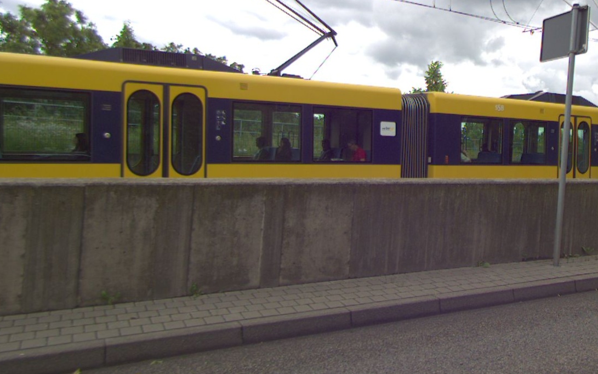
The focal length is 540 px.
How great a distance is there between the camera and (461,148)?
12990mm

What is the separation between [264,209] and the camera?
5573mm

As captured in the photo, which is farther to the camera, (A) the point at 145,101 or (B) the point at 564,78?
(A) the point at 145,101

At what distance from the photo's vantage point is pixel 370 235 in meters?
6.03

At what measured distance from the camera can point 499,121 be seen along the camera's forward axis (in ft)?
54.6

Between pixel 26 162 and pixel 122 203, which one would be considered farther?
pixel 26 162

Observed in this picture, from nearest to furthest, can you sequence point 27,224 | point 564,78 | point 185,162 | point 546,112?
point 27,224
point 564,78
point 185,162
point 546,112

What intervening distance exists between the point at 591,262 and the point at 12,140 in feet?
29.7

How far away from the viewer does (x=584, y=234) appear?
739 centimetres

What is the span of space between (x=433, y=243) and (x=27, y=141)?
7.10 m

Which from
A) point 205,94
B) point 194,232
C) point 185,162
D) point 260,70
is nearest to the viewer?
point 194,232

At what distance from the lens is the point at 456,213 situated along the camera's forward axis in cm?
647

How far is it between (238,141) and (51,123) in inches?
163

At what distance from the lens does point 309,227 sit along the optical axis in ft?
19.0

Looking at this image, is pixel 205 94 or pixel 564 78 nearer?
pixel 564 78

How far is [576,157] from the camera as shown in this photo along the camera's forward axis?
18103mm

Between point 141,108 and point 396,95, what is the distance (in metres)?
5.48

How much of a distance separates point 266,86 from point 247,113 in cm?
64

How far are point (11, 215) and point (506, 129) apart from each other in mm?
15035

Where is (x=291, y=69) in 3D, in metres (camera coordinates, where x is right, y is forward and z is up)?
(-0.16, 11.93, 2.47)

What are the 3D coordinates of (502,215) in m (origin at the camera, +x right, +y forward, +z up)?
(2.66, 6.79, -0.37)

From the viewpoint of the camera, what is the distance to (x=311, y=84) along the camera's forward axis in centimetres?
1128

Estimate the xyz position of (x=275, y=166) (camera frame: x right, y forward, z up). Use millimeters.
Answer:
(-446, 11154, 394)
